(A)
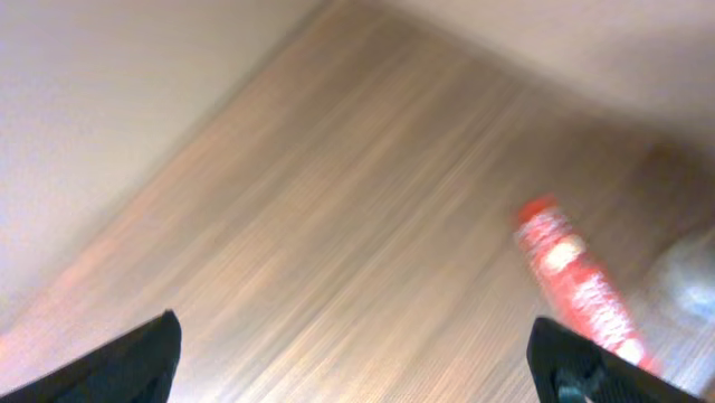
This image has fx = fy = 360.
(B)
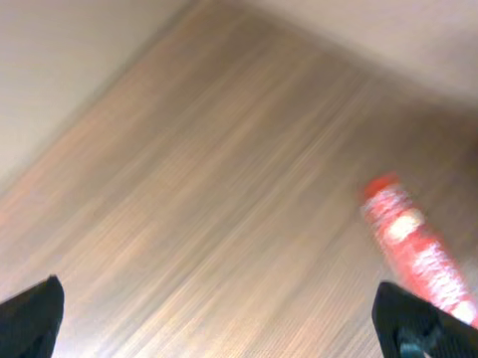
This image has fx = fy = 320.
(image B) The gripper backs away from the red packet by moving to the left.
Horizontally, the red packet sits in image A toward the right.
